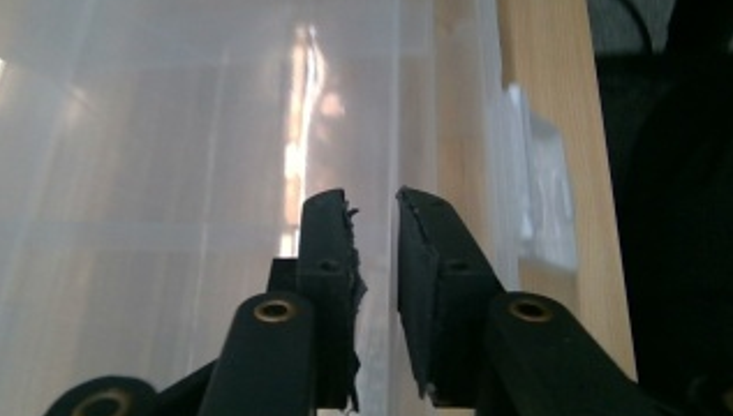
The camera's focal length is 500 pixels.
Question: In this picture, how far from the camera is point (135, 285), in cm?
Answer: 27.6 cm

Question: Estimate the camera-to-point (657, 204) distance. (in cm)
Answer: 30.4 cm

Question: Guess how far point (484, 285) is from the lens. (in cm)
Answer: 7.8 cm

